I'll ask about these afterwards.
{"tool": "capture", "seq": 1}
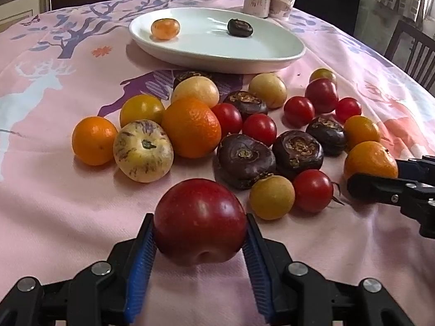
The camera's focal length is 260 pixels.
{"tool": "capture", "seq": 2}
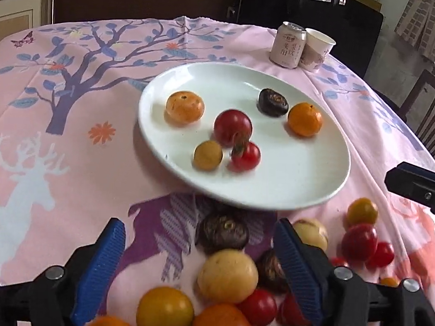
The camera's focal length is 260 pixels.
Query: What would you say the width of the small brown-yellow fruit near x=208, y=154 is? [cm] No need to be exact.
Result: Side to side, the width of the small brown-yellow fruit near x=208, y=154 is about 3 centimeters.
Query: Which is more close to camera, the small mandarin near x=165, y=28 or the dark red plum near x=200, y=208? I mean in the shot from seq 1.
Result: Of the small mandarin near x=165, y=28 and the dark red plum near x=200, y=208, the lower depth value goes to the dark red plum.
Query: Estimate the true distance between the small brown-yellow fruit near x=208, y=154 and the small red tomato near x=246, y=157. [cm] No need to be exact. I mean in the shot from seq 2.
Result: The vector from the small brown-yellow fruit near x=208, y=154 to the small red tomato near x=246, y=157 has a length of 4 centimeters.
